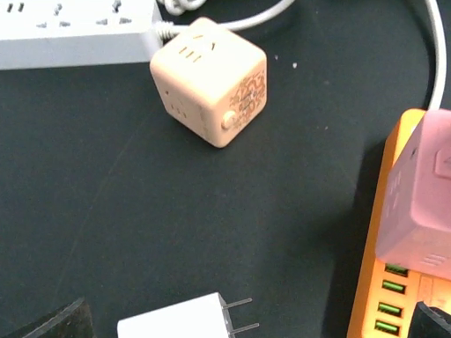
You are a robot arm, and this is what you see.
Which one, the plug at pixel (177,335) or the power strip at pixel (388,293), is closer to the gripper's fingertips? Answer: plug
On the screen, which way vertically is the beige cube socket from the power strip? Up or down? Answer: up
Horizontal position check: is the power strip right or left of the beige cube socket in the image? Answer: right
